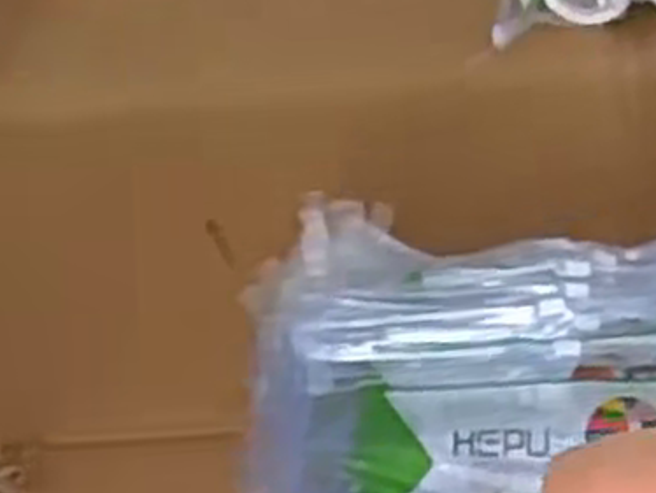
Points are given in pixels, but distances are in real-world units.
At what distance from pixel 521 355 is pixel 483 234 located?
10.9cm

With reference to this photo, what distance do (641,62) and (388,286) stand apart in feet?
0.758

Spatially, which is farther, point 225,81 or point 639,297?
point 225,81

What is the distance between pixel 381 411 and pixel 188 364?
0.337 ft

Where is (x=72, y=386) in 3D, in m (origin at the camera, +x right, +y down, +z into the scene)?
(-0.110, 0.061, 0.603)

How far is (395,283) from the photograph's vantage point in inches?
22.90

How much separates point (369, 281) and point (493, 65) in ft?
0.652

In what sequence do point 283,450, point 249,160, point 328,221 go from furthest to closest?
point 249,160
point 328,221
point 283,450

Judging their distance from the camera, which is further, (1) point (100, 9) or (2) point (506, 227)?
(1) point (100, 9)

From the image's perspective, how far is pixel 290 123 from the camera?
28.75 inches

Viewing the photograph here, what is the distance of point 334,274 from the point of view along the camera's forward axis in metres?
0.586

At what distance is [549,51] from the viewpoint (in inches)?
28.74

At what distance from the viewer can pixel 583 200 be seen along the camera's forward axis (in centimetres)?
64.7

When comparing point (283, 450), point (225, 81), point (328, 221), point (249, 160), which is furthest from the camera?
point (225, 81)

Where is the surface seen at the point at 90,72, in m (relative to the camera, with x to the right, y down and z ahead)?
(-0.139, -0.103, 0.808)

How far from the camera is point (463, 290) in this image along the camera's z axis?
56.9 centimetres

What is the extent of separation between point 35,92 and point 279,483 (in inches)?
14.04

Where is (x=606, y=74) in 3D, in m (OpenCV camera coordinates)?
(0.151, -0.094, 0.712)

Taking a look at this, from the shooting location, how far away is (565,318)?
0.545 metres

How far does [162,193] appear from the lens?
696 mm

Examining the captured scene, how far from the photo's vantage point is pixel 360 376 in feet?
1.835

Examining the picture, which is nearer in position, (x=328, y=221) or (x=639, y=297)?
(x=639, y=297)

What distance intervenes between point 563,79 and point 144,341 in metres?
0.266
